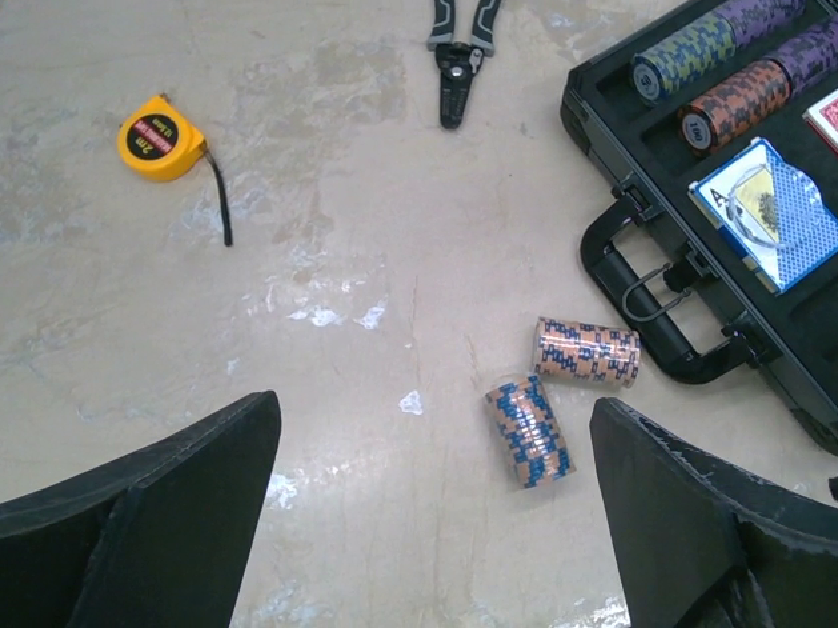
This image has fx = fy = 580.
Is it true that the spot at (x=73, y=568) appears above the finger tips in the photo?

No.

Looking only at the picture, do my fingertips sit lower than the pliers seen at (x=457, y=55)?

Yes.

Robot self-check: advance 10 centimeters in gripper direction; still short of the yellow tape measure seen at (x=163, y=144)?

yes

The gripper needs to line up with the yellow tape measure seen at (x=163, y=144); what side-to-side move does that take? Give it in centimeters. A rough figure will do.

From here, 22 centimeters left.

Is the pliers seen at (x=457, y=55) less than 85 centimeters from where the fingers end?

yes

